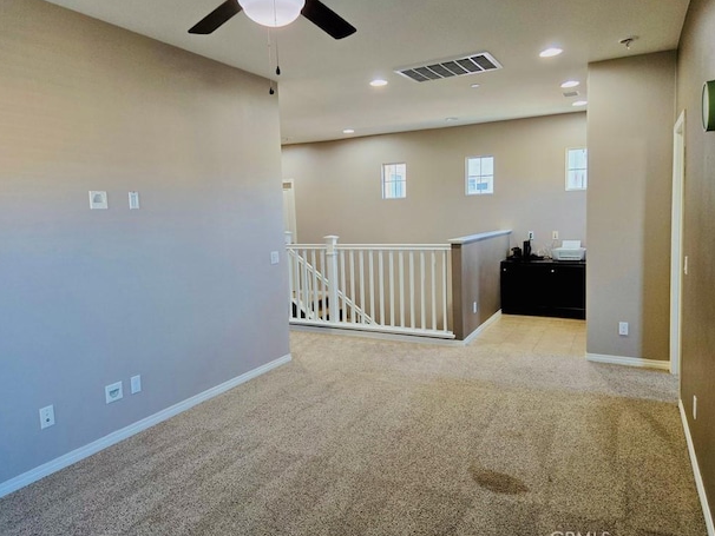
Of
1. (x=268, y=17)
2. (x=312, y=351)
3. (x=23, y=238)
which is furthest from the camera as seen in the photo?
(x=312, y=351)

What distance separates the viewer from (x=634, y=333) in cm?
426

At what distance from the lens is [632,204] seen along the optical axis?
414 cm

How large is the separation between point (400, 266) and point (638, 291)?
7.64 feet

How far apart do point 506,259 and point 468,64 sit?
11.0 ft

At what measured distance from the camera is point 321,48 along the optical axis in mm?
3622

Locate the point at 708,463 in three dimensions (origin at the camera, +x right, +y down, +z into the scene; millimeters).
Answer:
(1564, 872, 2087)

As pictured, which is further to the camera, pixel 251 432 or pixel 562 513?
pixel 251 432

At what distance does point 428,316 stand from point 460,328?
2.62 m

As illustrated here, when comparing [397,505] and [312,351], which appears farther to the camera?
[312,351]

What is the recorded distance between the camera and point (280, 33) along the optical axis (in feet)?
10.8

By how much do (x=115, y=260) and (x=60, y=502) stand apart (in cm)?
144

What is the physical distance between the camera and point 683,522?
6.96ft

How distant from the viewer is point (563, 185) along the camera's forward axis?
6.61 m

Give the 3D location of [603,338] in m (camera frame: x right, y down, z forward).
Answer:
(2.30, 0.66, 4.39)

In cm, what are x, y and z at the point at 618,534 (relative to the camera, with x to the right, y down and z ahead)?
(115, 117, 206)

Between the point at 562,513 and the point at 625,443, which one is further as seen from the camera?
the point at 625,443

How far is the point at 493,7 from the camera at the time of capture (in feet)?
9.74

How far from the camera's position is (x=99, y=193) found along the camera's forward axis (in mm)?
3053

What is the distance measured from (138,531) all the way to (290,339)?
341cm

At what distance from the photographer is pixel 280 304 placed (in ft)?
15.3

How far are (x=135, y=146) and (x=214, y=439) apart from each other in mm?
2066

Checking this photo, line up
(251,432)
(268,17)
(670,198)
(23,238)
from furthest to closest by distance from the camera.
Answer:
(670,198) → (251,432) → (23,238) → (268,17)
